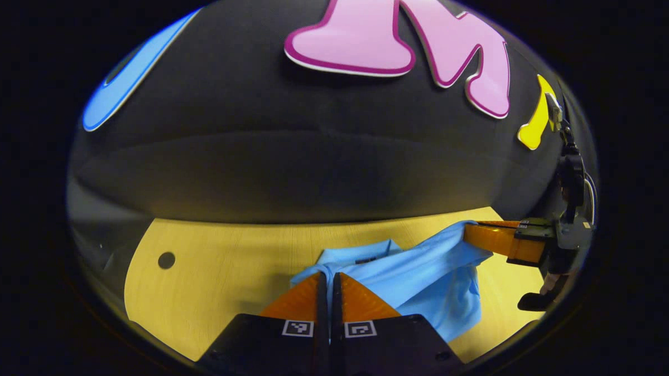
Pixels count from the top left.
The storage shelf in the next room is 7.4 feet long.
Checking: how far is the point at (361, 180) from the light blue cotton polo shirt at (422, 272)? Answer in mm. Answer in a sentence.
=> The distance is about 158mm.
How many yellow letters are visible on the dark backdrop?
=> One
Pick the farther one: the point at (444, 200) or the point at (419, 112). Tell me briefly.
=> The point at (444, 200).
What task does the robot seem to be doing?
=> Handling or folding a garment
What's the depth of the light blue cotton polo shirt at (422, 272) in this frame? Answer in mm. Tell me briefly.
=> 157mm, roughly.
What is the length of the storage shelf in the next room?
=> The storage shelf in the next room is 7.4 feet long.
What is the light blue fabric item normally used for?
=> Wearing as clothing
